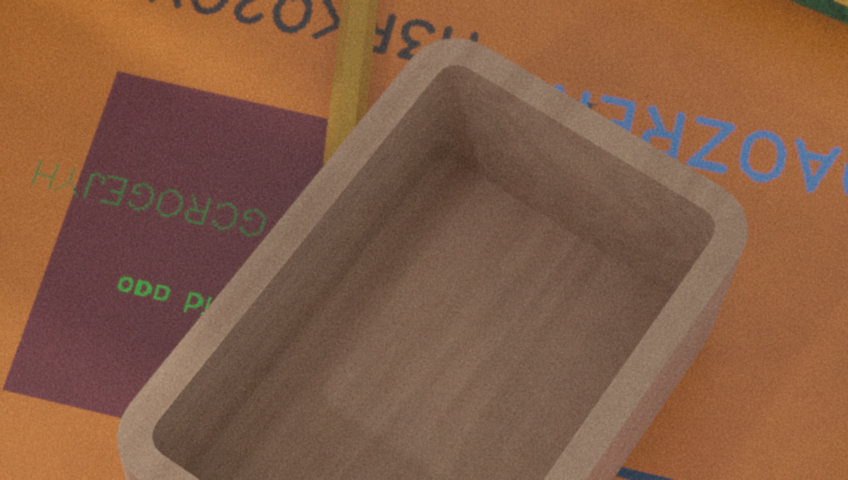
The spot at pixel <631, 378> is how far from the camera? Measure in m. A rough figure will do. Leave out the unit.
0.41
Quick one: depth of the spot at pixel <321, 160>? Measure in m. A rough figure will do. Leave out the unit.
0.48
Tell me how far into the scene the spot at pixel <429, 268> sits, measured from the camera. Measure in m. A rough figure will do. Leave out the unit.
0.46
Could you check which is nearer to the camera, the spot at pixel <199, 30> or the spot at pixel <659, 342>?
spot at pixel <659, 342>
